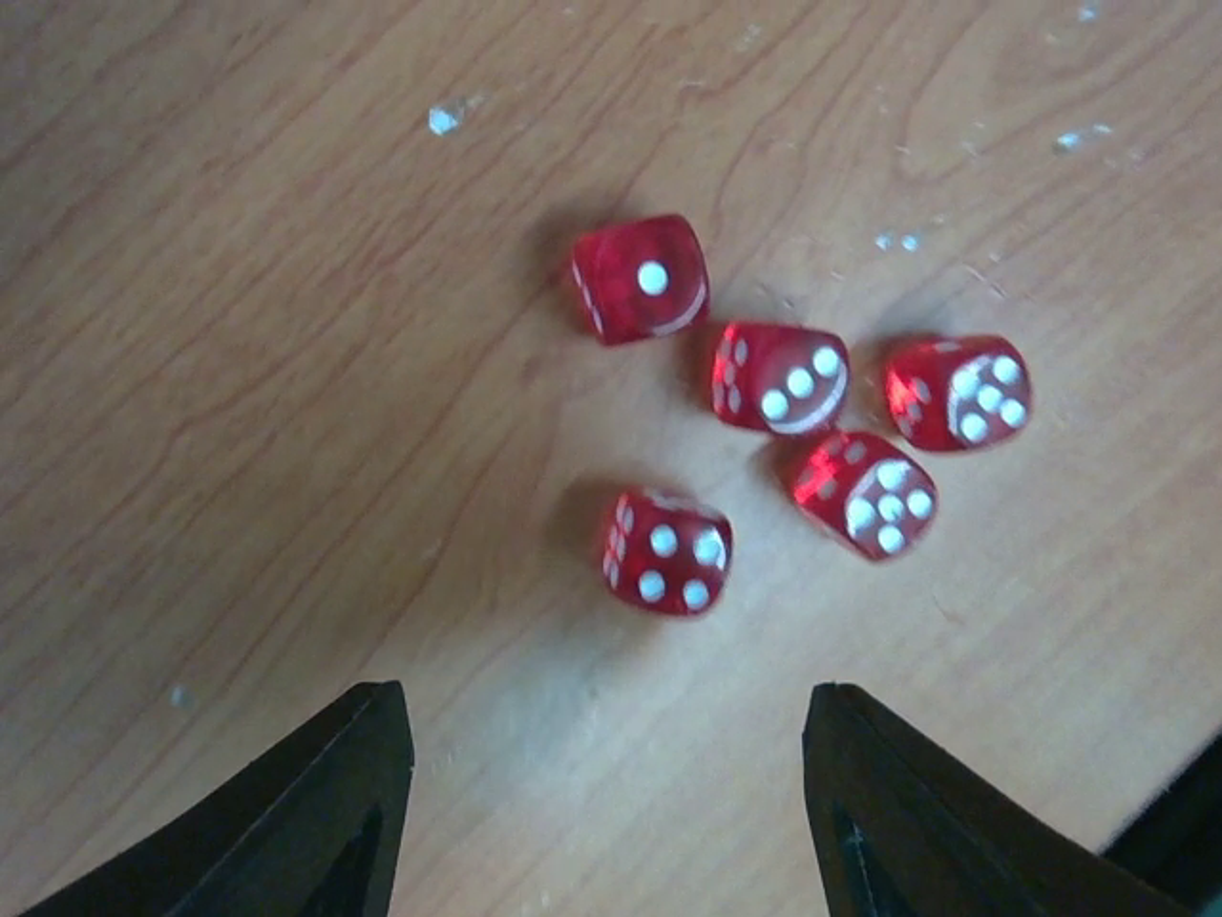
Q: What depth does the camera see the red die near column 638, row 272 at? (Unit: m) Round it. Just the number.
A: 0.10
